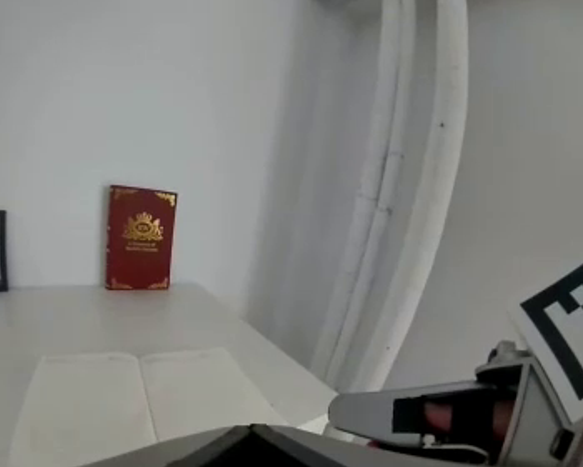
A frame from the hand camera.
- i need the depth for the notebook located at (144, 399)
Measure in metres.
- Somewhere near 0.219 m.
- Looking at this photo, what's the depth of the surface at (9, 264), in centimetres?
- 38.0 cm.
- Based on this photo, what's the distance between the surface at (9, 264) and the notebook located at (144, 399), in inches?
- 21.9 in
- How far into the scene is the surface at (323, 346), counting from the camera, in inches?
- Looks like 30.2 in.
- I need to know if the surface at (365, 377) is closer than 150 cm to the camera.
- Yes.
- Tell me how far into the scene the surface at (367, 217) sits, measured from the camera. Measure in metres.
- Its depth is about 0.727 m.
